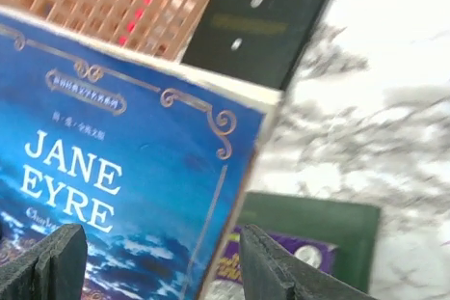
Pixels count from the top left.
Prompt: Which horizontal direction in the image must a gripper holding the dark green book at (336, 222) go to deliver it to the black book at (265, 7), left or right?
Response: left

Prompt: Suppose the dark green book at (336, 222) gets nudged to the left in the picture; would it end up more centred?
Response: yes

